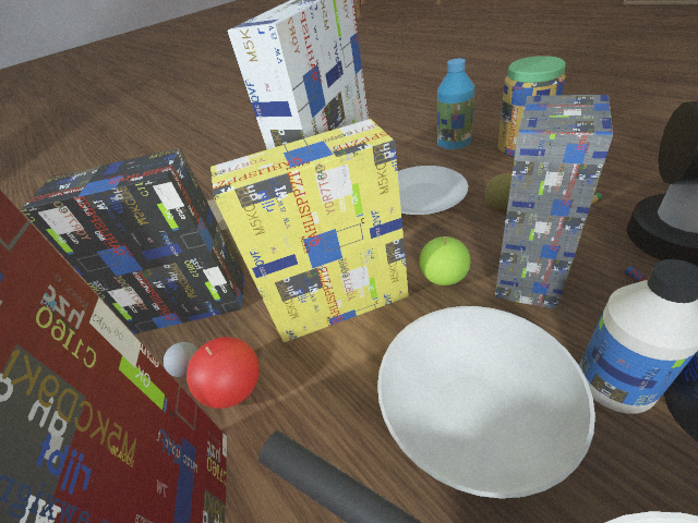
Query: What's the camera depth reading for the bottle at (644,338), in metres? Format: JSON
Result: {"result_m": 0.271}
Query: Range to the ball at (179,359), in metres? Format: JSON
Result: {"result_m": 0.413}
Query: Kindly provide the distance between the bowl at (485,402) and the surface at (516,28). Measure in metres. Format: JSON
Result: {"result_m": 1.348}
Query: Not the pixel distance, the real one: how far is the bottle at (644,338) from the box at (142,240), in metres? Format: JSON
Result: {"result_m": 0.466}
